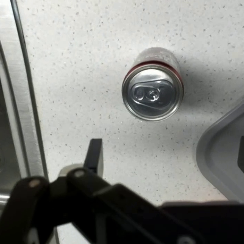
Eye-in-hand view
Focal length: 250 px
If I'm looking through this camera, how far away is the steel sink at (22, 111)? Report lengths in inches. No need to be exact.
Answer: Around 14 in.
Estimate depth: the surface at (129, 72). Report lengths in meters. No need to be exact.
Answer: That's 0.23 m.
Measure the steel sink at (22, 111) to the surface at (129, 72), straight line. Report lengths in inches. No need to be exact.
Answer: Straight line: 8 in.
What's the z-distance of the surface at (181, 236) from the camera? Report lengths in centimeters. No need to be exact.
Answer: 7 cm, roughly.
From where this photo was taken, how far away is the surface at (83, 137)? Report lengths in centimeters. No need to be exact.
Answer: That's 37 cm.
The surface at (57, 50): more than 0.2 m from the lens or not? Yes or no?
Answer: Yes.
